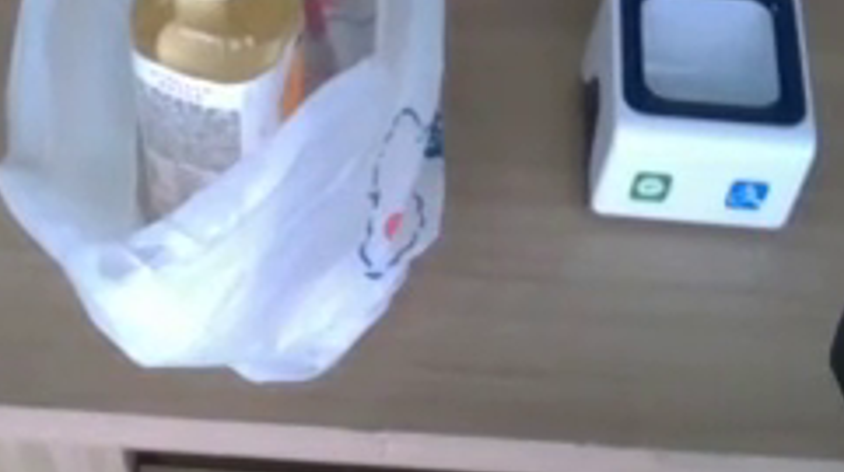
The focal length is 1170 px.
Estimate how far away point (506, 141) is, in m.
0.592
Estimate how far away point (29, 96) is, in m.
0.483
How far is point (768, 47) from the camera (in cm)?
54.0
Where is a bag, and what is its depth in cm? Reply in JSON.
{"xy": [243, 284], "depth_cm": 42.0}
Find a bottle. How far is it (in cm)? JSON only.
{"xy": [218, 15], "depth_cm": 42.5}
